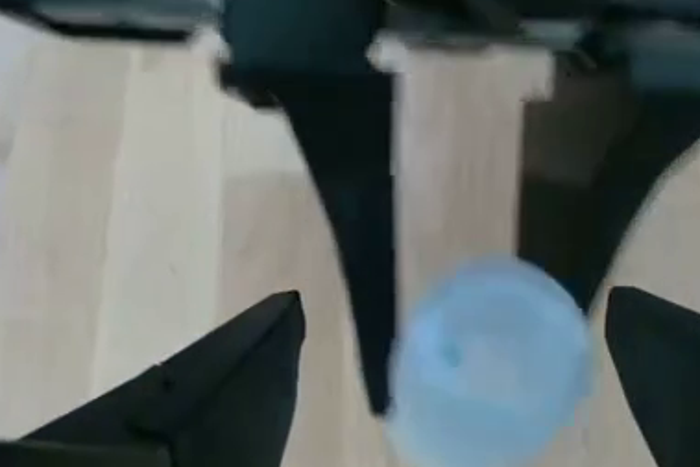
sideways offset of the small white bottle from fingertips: right by 0.004 m
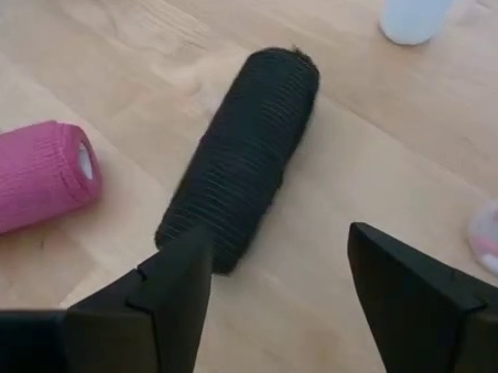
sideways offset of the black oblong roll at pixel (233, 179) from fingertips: left by 0.016 m
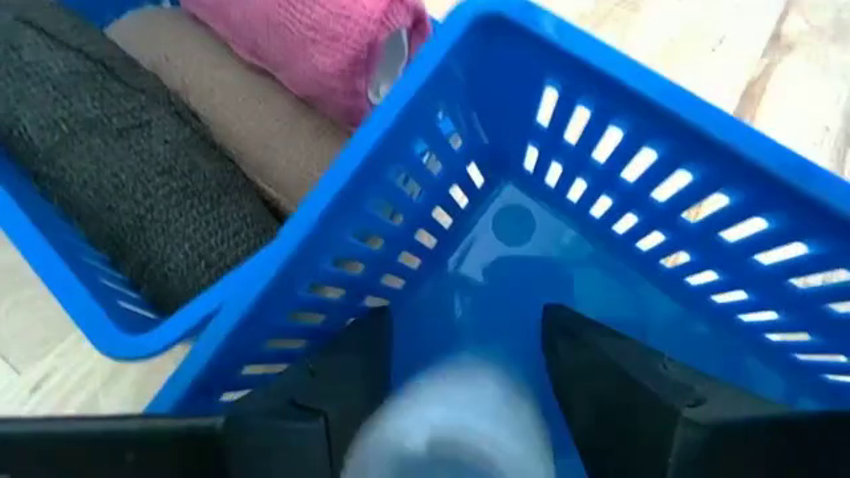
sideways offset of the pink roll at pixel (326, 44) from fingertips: left by 0.036 m
